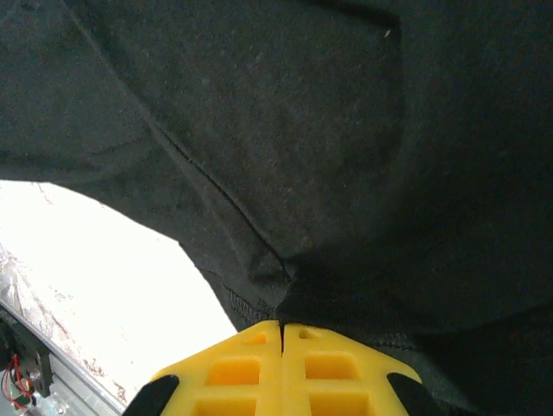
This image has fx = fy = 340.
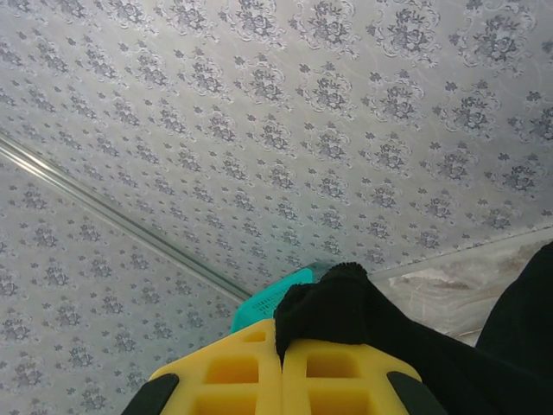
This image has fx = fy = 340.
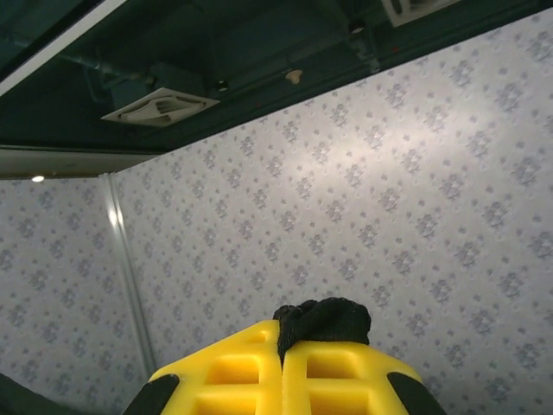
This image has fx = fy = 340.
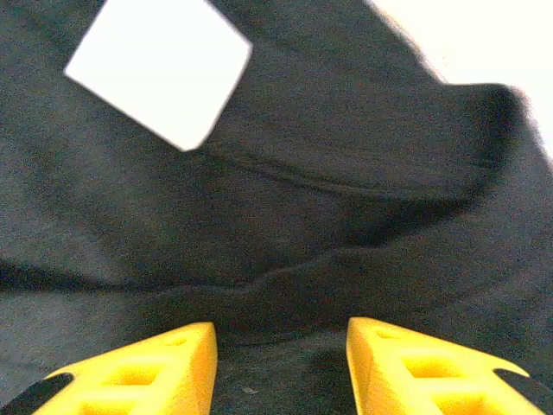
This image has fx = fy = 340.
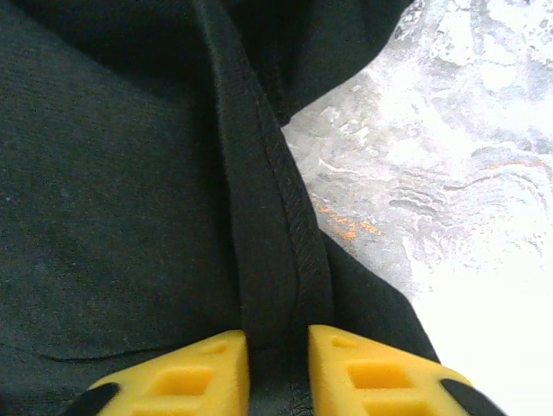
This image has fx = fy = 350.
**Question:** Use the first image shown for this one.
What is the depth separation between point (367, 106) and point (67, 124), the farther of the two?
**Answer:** Point (67, 124) is more remote from the camera than point (367, 106) by 10.6 cm.

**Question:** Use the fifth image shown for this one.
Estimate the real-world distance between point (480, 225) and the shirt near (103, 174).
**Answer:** The straight-line distance between point (480, 225) and the shirt near (103, 174) is 12.1 cm.

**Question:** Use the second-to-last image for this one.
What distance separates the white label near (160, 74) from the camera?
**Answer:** The range from the camera to the white label near (160, 74) is 9.4 cm.

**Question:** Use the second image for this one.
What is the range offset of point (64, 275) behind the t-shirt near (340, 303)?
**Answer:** Compared with the t-shirt near (340, 303), point (64, 275) is farther from the lens by 63.3 cm.

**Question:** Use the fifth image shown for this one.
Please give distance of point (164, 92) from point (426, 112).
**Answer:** The distance of point (164, 92) from point (426, 112) is about 7.9 cm.

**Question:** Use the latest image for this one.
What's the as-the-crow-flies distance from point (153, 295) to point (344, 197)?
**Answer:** The actual distance between point (153, 295) and point (344, 197) is close to 6.6 cm.

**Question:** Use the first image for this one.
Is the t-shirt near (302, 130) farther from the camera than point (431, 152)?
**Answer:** Yes.

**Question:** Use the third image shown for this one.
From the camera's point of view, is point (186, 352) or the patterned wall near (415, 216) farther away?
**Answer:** Measured from the camera, the farther of the patterned wall near (415, 216) and point (186, 352) is point (186, 352).

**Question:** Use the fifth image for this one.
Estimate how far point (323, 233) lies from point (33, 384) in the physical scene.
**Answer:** The 3D distance between point (33, 384) and point (323, 233) comes to 10.4 cm.

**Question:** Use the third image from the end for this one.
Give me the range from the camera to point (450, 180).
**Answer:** Point (450, 180) lies at roughly 62.4 cm from the camera.

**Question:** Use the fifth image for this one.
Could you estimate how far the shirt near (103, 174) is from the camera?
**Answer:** The camera is separated from the shirt near (103, 174) by 9.2 cm.

